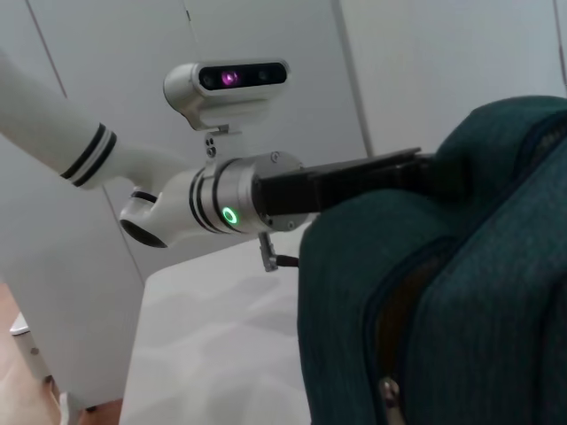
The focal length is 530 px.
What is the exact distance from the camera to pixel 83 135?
48.4 cm

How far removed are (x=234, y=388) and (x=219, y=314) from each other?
14.2 cm

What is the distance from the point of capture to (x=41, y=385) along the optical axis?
180.7cm

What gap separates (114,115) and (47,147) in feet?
3.15

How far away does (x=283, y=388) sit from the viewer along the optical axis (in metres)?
0.44

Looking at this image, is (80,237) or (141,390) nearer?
(141,390)

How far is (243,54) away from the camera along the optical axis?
1375mm

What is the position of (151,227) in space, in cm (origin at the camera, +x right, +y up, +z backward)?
(-12.8, -1.3, -50.0)

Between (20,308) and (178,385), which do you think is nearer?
(178,385)

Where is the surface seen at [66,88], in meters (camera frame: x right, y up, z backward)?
(-0.561, 0.317, -1.360)

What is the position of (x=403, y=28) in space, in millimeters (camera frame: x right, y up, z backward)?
(219, 356, -1038)

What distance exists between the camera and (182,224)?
1.573ft

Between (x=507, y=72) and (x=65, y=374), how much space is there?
1.37 meters

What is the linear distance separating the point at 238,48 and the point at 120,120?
0.36 m

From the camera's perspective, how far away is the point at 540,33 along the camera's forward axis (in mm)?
661

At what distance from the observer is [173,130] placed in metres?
1.41

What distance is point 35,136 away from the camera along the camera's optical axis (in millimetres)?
469

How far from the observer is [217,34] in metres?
1.36

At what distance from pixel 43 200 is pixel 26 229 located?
93 mm

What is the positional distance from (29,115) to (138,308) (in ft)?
3.61

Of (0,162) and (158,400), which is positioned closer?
(158,400)
